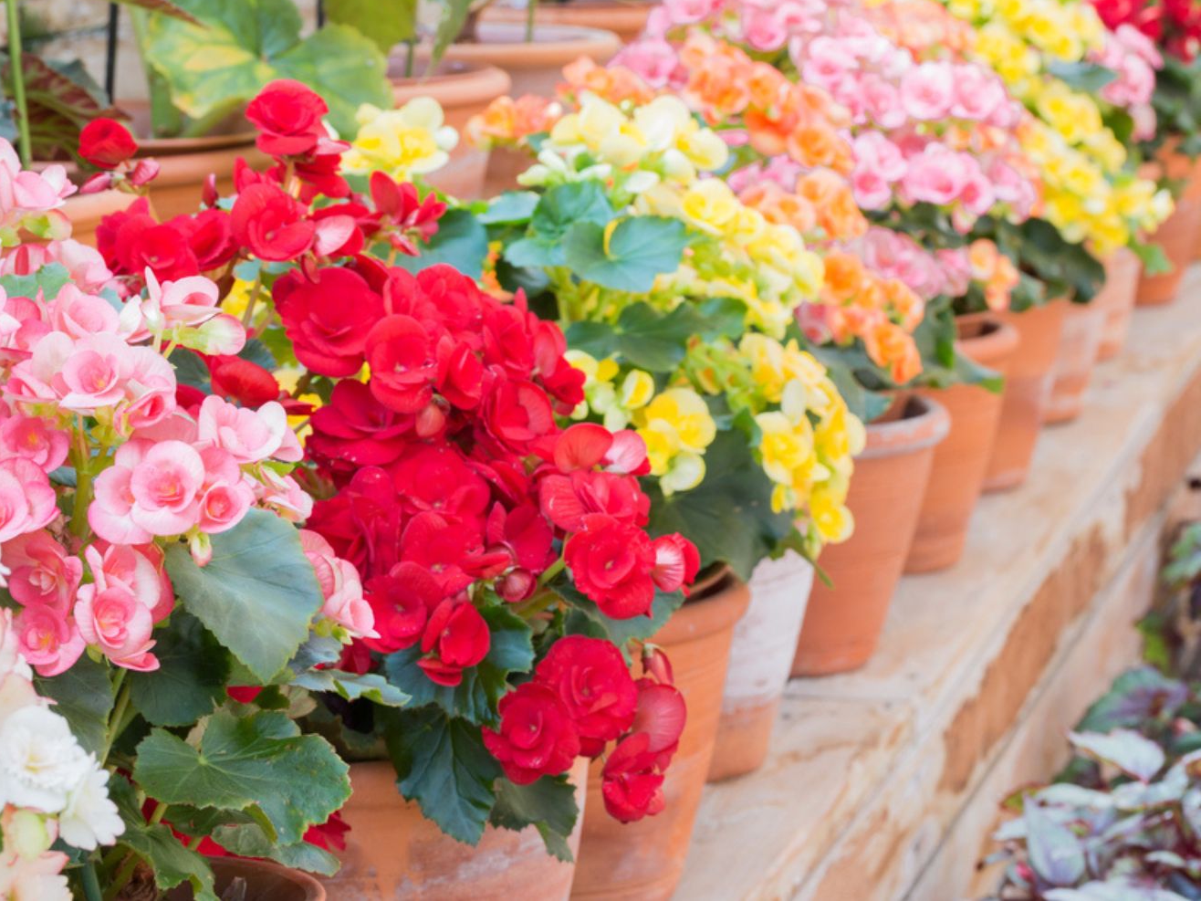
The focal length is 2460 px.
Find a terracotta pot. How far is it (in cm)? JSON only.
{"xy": [872, 543], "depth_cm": 157.8}
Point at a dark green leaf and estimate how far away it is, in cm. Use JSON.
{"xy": [248, 771], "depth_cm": 91.4}
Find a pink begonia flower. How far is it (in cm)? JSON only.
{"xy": [339, 587], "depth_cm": 93.2}
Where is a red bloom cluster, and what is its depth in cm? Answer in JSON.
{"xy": [590, 723], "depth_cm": 102.3}
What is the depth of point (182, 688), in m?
0.925
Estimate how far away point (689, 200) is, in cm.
126.9
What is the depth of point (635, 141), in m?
1.294
